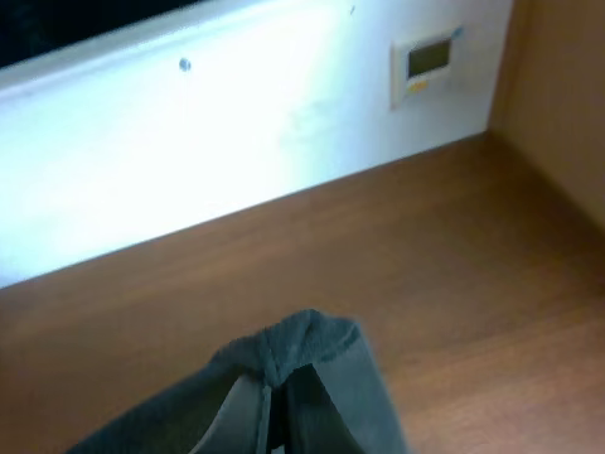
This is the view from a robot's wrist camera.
* **depth at point (504, 395) (centimetres):** 57
* **Euclidean point (553, 112)–point (521, 276) (centimetres):** 30
* **point (165, 307) distance from point (537, 196) (centimetres):** 72
* **depth at point (165, 307) (centimetres):** 75
